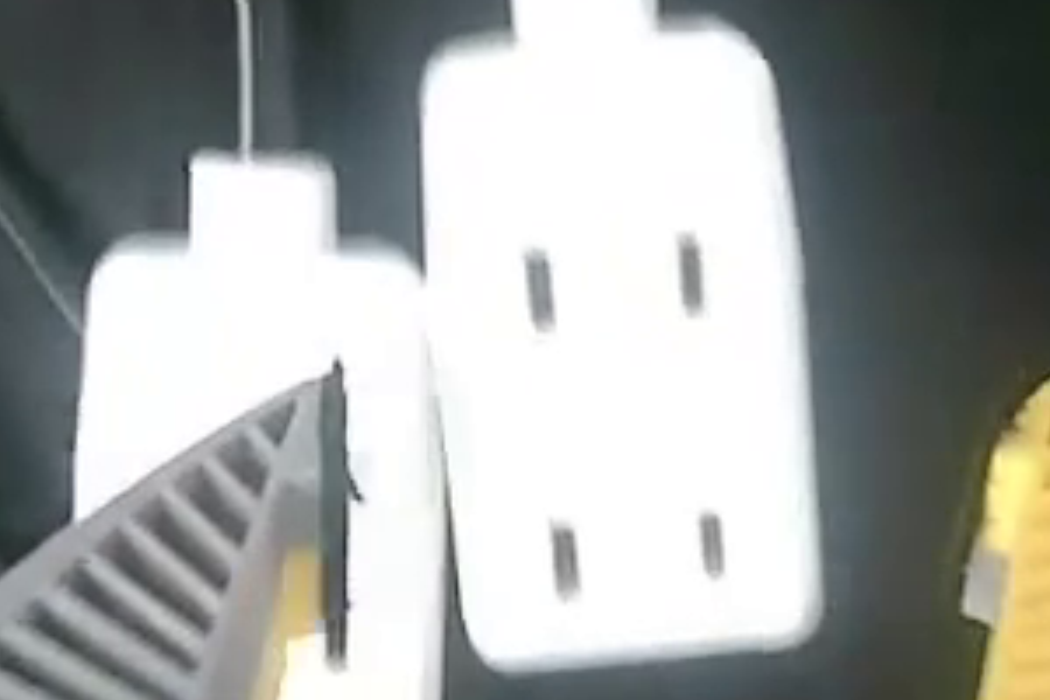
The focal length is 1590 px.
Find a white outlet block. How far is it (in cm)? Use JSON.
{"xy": [614, 253], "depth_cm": 12.0}
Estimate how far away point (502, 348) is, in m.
0.122
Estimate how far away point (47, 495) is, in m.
0.148
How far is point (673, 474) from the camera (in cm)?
12.2
